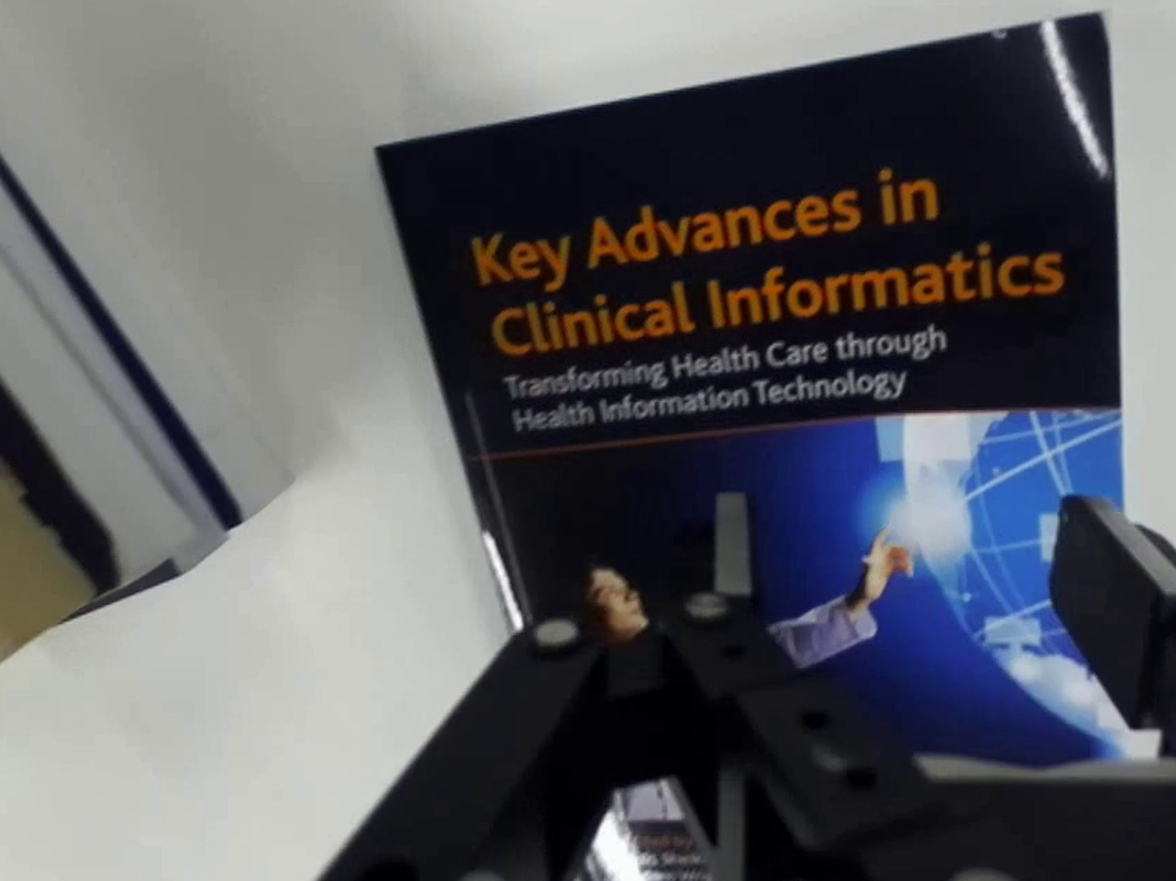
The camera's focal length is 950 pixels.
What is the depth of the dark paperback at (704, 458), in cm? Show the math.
True span ≈ 15.5 cm
Endpoints: (476, 502), (1118, 381)
Span in pixels = √((1118 - 476)² + (502 - 381)²) = 653 px
Distance = focal length × true span / span in pixels = 950 × 15.5 / 653 = 22.5 cm
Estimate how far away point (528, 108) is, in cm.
21.1
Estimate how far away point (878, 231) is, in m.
0.201
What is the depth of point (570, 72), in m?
0.207
